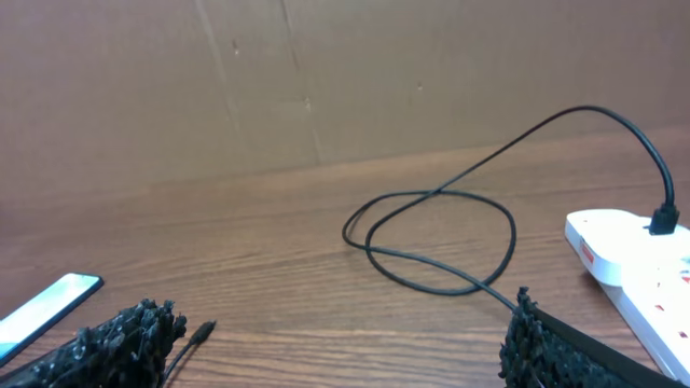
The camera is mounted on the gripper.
(1) Should the hand be moved left or right to match up with the black plug at x=664, y=219?
Solution: right
